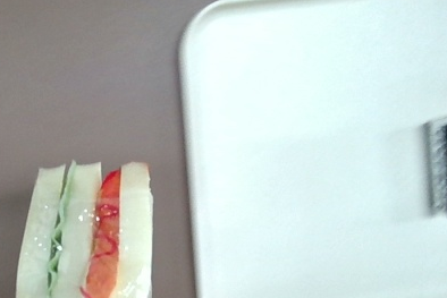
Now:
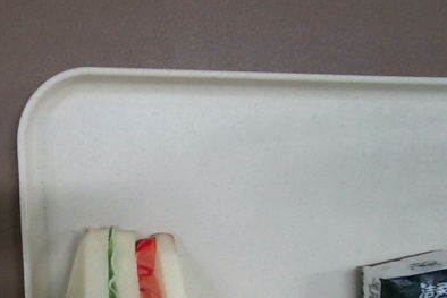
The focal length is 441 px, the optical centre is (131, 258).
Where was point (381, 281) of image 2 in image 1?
[442, 128]
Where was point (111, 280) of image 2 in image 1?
moved
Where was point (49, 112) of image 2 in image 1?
[198, 34]
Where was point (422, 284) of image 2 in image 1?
out of view
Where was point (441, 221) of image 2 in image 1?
out of view
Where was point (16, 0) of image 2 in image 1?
out of view
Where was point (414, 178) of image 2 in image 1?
out of view
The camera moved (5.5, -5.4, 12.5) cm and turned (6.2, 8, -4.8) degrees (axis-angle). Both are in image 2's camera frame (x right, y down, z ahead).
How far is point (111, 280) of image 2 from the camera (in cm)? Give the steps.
Match in image 1: it moved, so can't triangulate
Depth ≈ 19.2 cm
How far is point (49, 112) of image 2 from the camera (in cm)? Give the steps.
Match in image 1: (198, 34)
Lens distortion: small
Without the rotation = (198, 34) rotated by (-6.2, -8, 4.8) degrees = (150, 97)
Parallax in x = 150 − 49 = 101 px
Pixels from centre = 150 − 131 = 19 px
Depth = (focal length × move right − pixels from centre × move ahead) ÷ parallax = (441 × 5.5 − 19 × 12.5) ÷ 101 = (2425.5 − 237.5) ÷ 101 = 2188 ÷ 101 = 21.7 cm
